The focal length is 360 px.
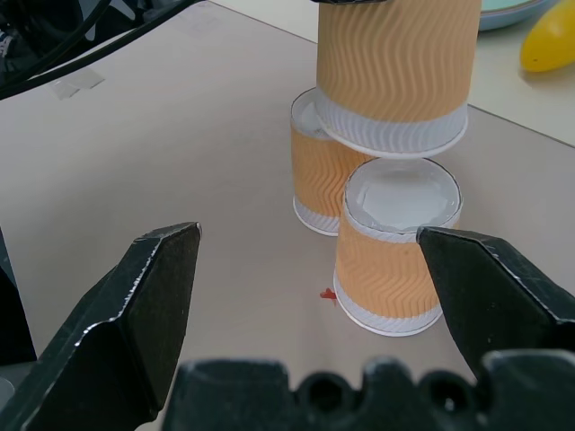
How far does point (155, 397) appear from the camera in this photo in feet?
0.21

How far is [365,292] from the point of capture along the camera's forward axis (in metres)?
0.19

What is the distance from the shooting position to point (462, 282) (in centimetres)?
8.1

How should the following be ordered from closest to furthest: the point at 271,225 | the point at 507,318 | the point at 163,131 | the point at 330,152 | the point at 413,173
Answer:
the point at 507,318 → the point at 413,173 → the point at 330,152 → the point at 271,225 → the point at 163,131

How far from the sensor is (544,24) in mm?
313

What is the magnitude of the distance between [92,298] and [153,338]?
0.043 ft

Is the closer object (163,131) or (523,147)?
(523,147)

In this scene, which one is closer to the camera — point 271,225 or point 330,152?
point 330,152

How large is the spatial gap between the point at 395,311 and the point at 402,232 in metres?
0.06

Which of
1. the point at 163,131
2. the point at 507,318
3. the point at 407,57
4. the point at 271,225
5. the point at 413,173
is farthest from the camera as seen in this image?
the point at 163,131

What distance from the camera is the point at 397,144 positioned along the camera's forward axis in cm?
15.2

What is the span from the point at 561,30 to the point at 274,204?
291mm

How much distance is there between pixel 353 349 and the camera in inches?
8.18

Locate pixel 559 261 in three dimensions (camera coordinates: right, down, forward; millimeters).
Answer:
(178, 31, 225)

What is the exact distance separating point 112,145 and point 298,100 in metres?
0.24

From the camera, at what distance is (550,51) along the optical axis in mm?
311

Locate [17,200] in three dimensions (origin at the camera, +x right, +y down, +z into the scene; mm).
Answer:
(-254, -13, 335)

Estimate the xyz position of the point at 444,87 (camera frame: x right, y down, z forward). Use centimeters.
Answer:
(6.3, -5.0, 13.8)

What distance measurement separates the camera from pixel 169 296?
0.244 ft

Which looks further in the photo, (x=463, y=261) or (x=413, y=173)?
(x=413, y=173)

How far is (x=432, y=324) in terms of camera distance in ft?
0.69

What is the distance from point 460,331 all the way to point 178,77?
0.46 metres

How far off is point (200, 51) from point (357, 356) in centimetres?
45.2
